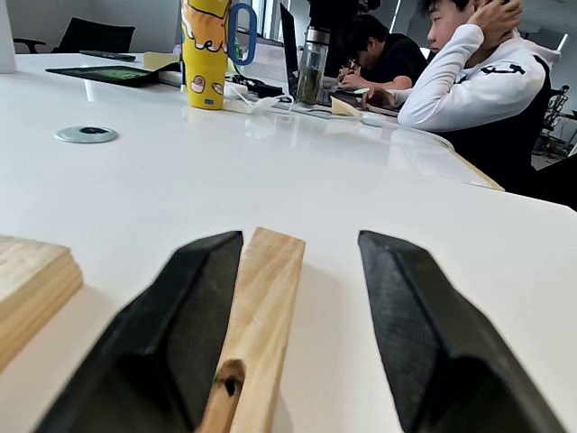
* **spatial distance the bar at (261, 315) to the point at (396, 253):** 7.3 centimeters.
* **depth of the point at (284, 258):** 16.1 centimeters.
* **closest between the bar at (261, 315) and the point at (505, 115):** The bar at (261, 315).
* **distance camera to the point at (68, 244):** 16.4 centimeters.
